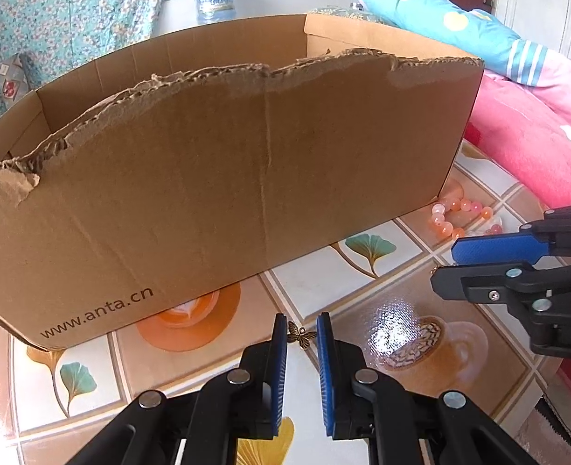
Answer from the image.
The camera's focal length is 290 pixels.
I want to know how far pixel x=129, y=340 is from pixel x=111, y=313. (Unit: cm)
They're about 1.9 cm apart.
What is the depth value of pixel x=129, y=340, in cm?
About 13.1 cm.
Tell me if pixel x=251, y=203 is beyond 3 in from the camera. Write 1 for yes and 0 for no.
1
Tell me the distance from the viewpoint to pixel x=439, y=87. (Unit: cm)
Estimated at 11.6 cm.
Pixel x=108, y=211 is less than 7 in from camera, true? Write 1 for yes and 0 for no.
1
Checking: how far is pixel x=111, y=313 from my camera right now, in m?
0.124 m or so.
